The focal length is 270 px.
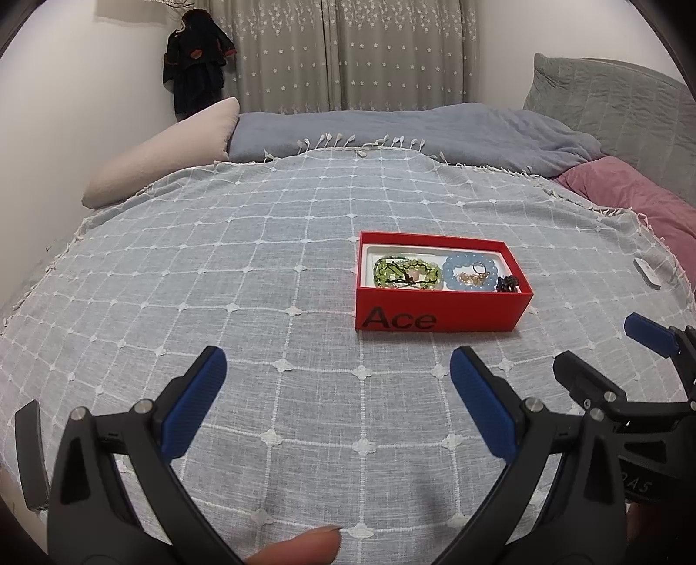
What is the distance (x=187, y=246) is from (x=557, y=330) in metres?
0.55

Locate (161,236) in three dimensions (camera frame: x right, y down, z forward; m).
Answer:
(-0.338, -0.072, 0.432)

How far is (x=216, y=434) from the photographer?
6.97 inches

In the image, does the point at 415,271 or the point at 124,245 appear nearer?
the point at 415,271

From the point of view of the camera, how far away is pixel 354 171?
62.5 centimetres

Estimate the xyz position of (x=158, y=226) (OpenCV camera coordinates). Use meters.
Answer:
(-0.373, -0.099, 0.463)

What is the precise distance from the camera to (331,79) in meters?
1.76

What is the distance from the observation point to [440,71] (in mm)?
1665

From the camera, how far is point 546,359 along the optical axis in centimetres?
20.7

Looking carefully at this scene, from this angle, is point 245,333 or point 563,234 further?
point 563,234

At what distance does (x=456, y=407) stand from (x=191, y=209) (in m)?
0.58

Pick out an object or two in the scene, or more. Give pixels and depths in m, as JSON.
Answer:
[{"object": "checked grey bedspread", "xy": [217, 282], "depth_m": 0.327}]

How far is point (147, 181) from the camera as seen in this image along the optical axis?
63.8cm

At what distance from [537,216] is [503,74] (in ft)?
6.28

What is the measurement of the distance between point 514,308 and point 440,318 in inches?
3.19

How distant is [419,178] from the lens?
0.59 metres

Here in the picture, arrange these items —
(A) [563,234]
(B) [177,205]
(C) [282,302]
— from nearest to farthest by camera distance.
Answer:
1. (C) [282,302]
2. (A) [563,234]
3. (B) [177,205]

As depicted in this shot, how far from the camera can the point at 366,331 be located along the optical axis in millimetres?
262
